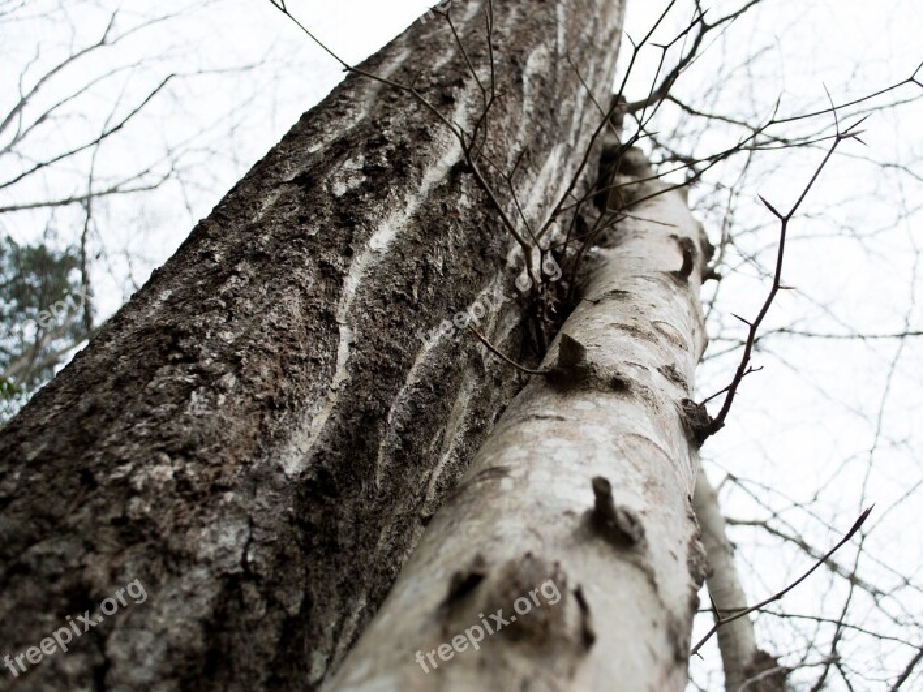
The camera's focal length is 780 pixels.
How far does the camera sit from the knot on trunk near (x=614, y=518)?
The knot on trunk near (x=614, y=518) sits about 35.0 cm away.
